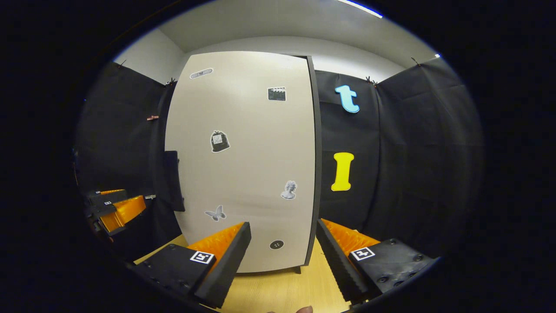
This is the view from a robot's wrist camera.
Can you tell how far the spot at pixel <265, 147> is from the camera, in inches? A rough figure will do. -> 11 inches.
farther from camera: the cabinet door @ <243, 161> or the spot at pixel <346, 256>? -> The cabinet door @ <243, 161>.
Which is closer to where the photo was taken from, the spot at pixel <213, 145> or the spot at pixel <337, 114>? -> The spot at pixel <213, 145>.
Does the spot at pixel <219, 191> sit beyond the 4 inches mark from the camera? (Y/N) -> Y.
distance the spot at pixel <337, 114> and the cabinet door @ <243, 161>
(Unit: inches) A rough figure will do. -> 30 inches.
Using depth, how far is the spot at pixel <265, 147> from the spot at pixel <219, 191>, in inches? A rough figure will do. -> 6 inches.
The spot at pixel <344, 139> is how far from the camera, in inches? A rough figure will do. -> 32 inches.
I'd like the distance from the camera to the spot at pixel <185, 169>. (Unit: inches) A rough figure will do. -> 10 inches.
